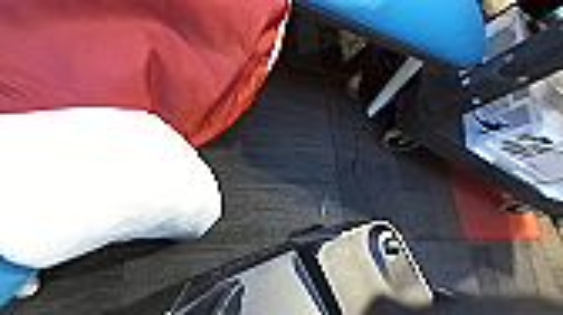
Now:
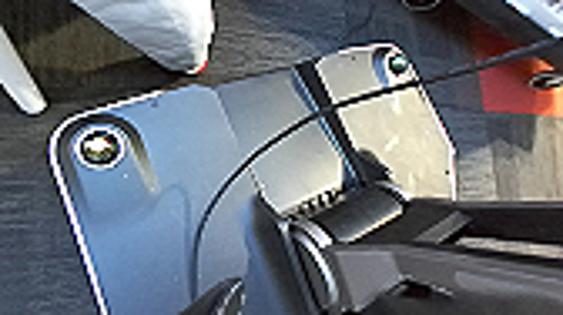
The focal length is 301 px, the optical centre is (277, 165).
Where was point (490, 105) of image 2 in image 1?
[471, 233]
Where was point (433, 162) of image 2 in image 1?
out of view
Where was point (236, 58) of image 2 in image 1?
[234, 212]
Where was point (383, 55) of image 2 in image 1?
[379, 233]
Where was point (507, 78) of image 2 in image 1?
[481, 205]
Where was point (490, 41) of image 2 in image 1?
[462, 171]
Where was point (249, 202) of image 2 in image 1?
out of view
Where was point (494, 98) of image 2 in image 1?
[472, 227]
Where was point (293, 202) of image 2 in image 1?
out of view
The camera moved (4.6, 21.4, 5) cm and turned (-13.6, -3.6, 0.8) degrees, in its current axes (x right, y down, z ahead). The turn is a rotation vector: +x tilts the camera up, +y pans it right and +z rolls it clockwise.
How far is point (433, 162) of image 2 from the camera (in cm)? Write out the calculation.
Same point in image 1: out of view, so can't triangulate
Estimated depth ≈ 59.2 cm
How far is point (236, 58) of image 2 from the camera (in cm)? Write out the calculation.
Same point in image 1: (234, 212)
Lens distortion: small
With the camera's turn undone = (234, 212) rotated by (13.6, 3.6, -0.8) degrees = (254, 140)
Disparity in y = 140 − 58 = 82 px
Pixels from centre = 140 − 165 = -25 px
Depth = (focal length × move down − pixels from centre × move ahead) ÷ disparity = (301 × 21.4 − (-25) × 5) ÷ 82 = (6441.4 − (-125)) ÷ 82 = 6566.4 ÷ 82 = 80.1 cm
